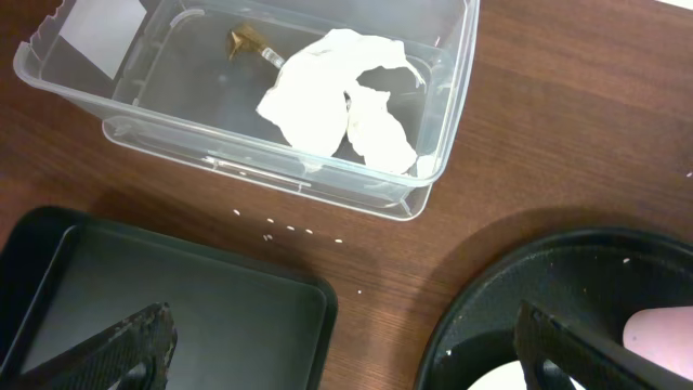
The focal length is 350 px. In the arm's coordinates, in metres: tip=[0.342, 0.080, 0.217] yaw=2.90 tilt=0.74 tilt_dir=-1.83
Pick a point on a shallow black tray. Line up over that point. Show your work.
Shallow black tray: at (88, 267)
Spot straight below the gripper: (341, 304)
Error right in the image ≈ -0.231 m
Error up in the image ≈ 0.029 m
Image right, in the arm's axes = (cos(yaw), sin(yaw)) = (cos(2.90), sin(2.90)) = (-0.971, 0.239)
Image up, in the arm's axes = (-sin(yaw), cos(yaw)) = (-0.239, -0.971)
Move = error right × image right + error up × image up = -0.231 × (-0.971, 0.239) + 0.029 × (-0.239, -0.971) = (0.217, -0.083) m
Target = tip + move = (0.342, 0.080) + (0.217, -0.083) = (0.559, -0.003) m
Distance to move = √(0.217² + (-0.083)²) = 0.232 m
Lined up before the move (within 0.02 m)? 0.232 ≥ 0.02, so no
